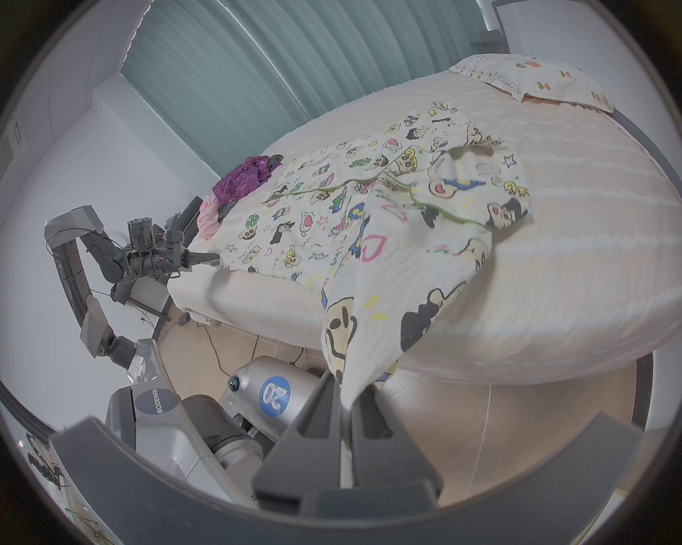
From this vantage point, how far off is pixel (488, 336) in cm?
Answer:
approx. 13.0 centimetres
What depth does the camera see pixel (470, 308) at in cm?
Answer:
approx. 14.2 centimetres
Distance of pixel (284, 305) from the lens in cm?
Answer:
approx. 26.3 centimetres
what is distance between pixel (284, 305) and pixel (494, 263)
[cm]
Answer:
approx. 26.2 centimetres
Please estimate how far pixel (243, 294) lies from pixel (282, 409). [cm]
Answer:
approx. 26.4 centimetres
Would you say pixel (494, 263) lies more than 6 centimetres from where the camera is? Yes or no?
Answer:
yes
